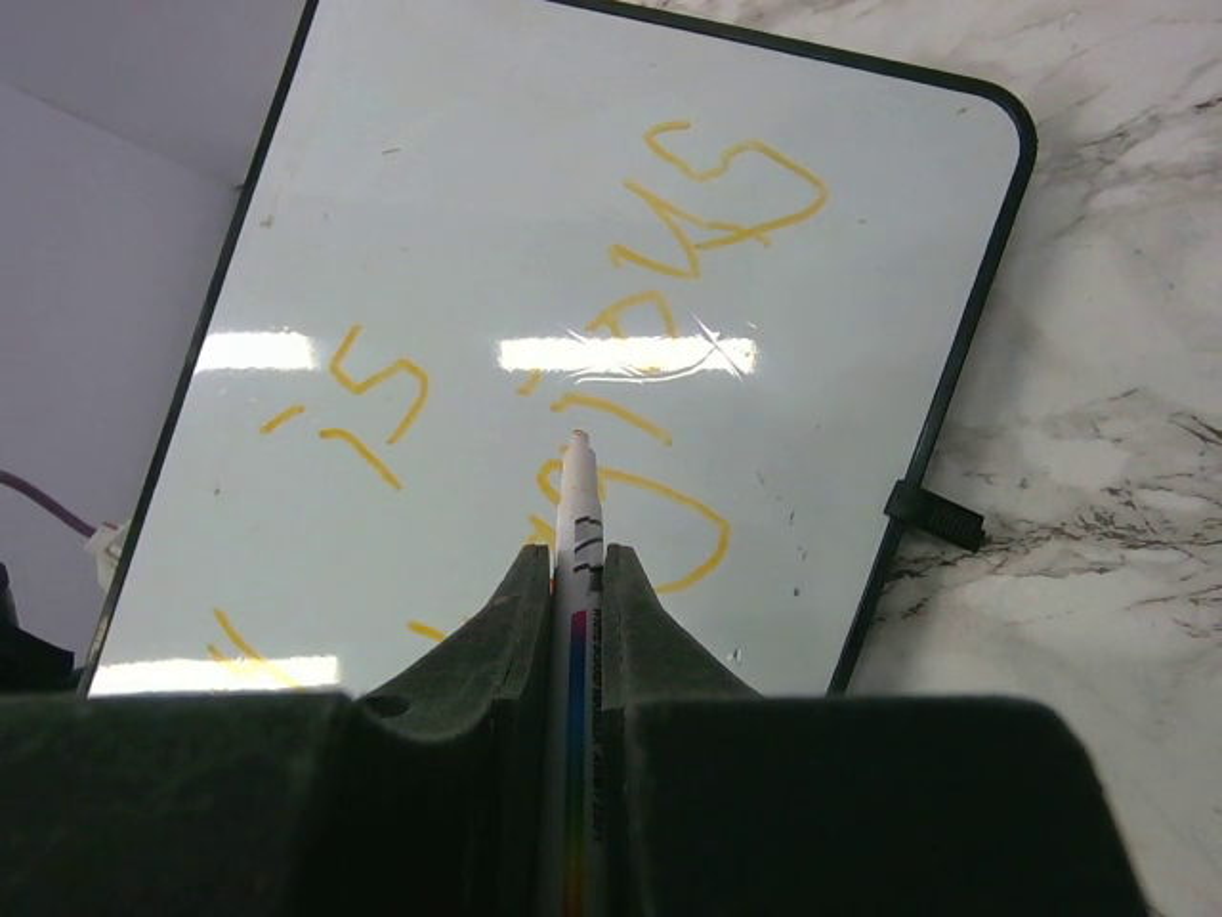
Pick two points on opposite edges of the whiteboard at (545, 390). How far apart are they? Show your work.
Actual size: about 28.8 cm
Edges: (216, 281), (883, 503)
Apparent size = sqrt((883 - 216)^2 + (503 - 281)^2) = 703 px
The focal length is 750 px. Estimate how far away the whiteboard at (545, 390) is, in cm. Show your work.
Distance = focal length * actual size / apparent size = 750 * 28.8 / 703 = 30.7 cm
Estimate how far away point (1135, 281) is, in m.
0.253
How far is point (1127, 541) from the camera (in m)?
0.241
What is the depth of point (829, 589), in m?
0.263
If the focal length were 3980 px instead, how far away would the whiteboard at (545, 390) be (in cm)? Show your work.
Distance = focal length * actual size / apparent size = 3980 * 28.8 / 703 = 163.0 cm
